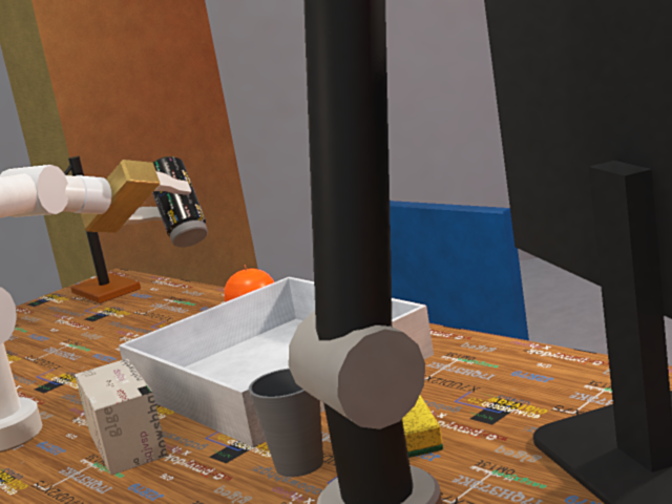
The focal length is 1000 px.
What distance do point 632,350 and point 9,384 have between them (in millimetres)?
730

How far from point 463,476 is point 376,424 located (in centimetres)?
18.0

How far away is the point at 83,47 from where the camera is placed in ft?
9.009

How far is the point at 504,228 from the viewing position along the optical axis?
7.924ft

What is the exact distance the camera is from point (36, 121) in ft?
9.238

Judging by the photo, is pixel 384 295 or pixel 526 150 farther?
pixel 526 150

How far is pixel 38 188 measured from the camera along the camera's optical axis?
1.377 metres

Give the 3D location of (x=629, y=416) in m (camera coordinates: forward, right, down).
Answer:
(0.909, 0.263, 0.147)

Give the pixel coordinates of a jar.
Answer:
(180, 206)

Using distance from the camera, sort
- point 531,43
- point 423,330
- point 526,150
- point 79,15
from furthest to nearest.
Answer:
point 79,15, point 423,330, point 526,150, point 531,43

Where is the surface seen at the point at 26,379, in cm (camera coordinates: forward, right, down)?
(141.5, -43.9, 18.1)

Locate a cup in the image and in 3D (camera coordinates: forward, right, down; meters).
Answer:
(289, 422), at (0.988, -0.046, 0.168)

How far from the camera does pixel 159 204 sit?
1.587m

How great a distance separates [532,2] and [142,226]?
211.9 centimetres

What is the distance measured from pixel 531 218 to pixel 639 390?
248 mm

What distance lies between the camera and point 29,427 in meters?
1.202

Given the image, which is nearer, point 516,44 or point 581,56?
point 581,56

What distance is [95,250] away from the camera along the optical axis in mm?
1753

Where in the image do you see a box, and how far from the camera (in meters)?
(121, 416), 1.074 meters

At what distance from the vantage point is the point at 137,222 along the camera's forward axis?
1.591 meters
